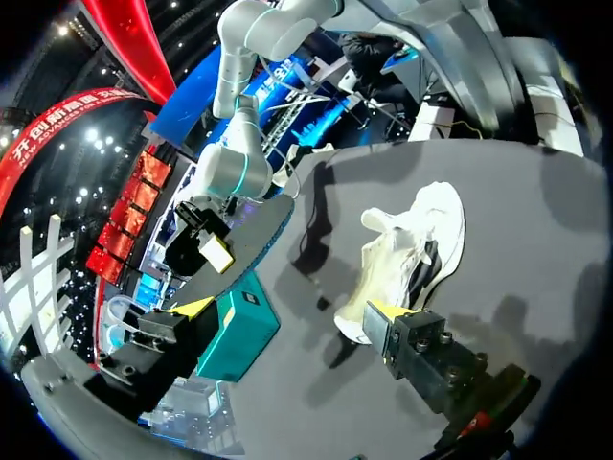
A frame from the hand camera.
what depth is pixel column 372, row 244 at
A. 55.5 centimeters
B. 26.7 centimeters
B. 26.7 centimeters
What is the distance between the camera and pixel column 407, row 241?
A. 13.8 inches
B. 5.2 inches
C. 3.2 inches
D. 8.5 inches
D. 8.5 inches
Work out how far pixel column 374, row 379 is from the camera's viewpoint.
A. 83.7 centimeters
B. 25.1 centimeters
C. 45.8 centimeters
B. 25.1 centimeters
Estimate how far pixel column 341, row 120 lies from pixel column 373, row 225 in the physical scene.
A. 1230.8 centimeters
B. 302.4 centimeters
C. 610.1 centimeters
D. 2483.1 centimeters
B. 302.4 centimeters
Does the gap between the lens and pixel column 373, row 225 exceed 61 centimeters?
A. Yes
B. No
B. No
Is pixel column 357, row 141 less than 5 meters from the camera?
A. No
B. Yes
B. Yes
